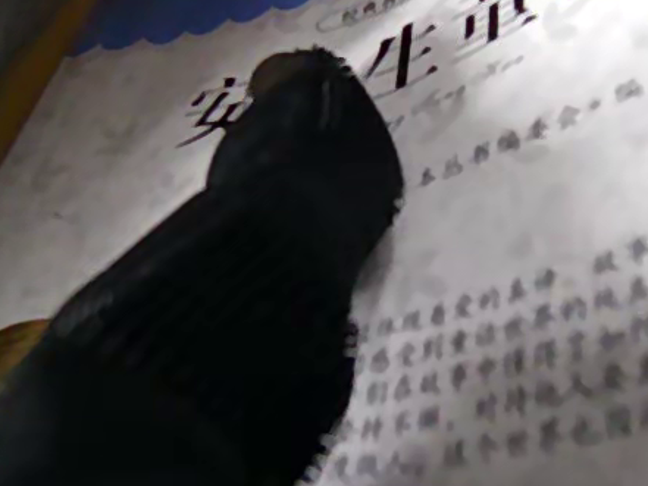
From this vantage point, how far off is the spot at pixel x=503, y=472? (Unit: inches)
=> 3.2 in.
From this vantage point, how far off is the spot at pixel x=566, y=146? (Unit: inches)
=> 3.7 in.
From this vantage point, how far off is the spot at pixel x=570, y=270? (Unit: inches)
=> 3.4 in.
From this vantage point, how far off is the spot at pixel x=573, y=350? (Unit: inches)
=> 3.2 in.
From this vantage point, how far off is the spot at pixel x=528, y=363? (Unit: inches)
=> 3.3 in.
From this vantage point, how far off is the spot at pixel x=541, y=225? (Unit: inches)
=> 3.6 in.
